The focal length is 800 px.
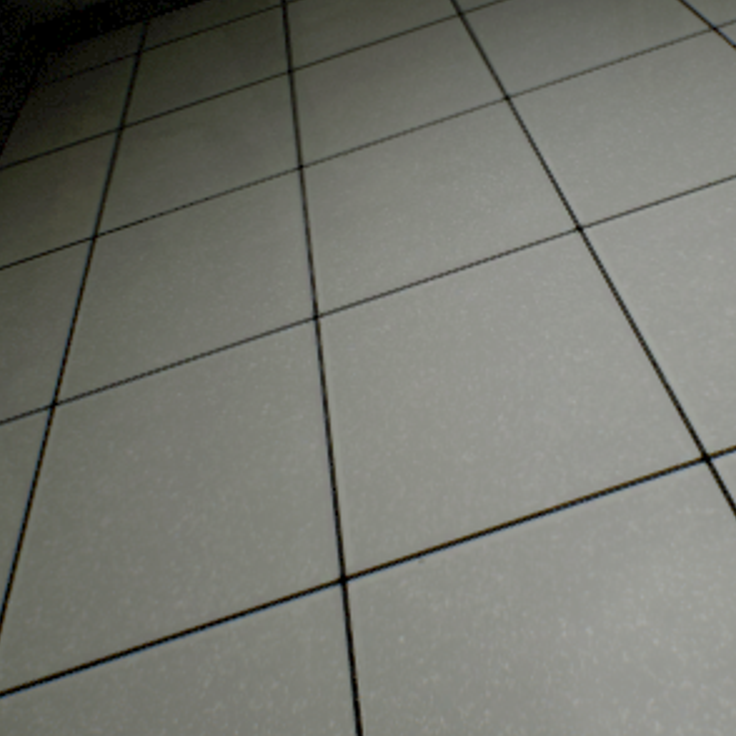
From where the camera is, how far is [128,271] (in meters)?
1.75

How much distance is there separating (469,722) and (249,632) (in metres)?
0.31

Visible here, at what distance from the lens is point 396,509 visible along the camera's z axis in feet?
3.84

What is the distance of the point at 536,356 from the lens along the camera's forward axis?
4.11 feet

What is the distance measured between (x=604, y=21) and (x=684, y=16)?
19 cm

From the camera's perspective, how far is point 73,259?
1850mm

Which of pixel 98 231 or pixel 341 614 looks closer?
pixel 341 614

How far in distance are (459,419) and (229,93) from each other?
1.36 metres

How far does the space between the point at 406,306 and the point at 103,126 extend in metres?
1.32

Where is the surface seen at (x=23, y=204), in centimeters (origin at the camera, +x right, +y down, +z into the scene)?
(-88, -44, 210)

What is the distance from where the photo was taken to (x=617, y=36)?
5.76 feet

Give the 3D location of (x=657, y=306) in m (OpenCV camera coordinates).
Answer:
(0.46, -0.10, 1.23)

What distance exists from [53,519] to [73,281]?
0.61 meters

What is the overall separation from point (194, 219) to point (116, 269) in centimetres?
19

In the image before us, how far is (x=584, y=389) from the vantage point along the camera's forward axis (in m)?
1.19

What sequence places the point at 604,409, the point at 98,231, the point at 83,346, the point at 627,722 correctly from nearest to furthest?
the point at 627,722
the point at 604,409
the point at 83,346
the point at 98,231

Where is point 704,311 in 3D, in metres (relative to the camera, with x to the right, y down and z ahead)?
(0.52, -0.09, 1.20)

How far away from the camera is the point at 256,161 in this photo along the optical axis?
1.88 meters

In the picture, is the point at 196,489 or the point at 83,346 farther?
the point at 83,346

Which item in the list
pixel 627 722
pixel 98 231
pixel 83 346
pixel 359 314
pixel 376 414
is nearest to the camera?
pixel 627 722

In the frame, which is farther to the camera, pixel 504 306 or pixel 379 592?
pixel 504 306

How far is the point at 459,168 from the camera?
162 centimetres

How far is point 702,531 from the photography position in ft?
3.30
